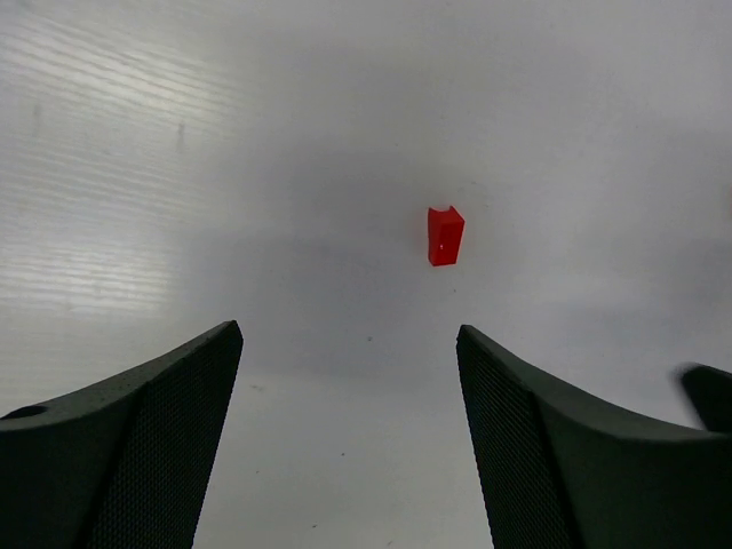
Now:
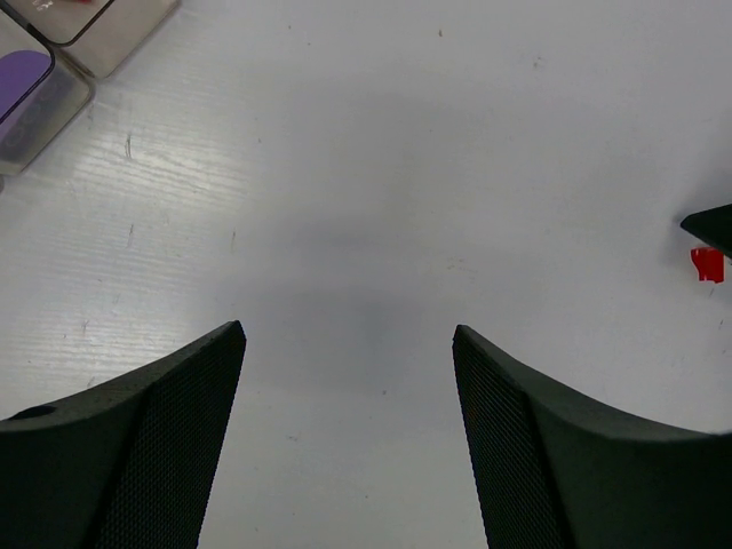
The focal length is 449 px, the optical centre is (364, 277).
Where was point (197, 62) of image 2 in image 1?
out of view
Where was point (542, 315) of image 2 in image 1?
[564, 256]
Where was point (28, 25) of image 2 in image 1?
out of view
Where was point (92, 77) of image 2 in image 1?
out of view
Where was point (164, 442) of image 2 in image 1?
on the gripper
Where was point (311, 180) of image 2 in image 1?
[287, 59]
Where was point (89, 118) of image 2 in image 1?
out of view
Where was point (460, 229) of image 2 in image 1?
[477, 141]
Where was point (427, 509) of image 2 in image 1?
[411, 469]
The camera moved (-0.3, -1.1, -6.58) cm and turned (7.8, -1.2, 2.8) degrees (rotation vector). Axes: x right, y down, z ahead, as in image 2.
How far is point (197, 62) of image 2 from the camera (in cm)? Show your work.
Match in image 1: out of view, so can't triangulate
Estimated depth ≈ 27.9 cm
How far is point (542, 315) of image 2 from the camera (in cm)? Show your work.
Match in image 1: (564, 256)
Lens distortion: small
Without the rotation = (564, 256) rotated by (-7.8, 1.2, -2.8) degrees = (576, 307)
Shift in x = 576 - 542 = 34 px
Pixels from centre = 576 - 364 = 212 px
Depth = (focal length * move right - pixels from centre * move ahead) / shift = (449 * (-0.3) - 212 * (-6.58)) / 34 = (-134.7 - (-1394.96)) / 34 = 1260.26 / 34 = 37.1 cm
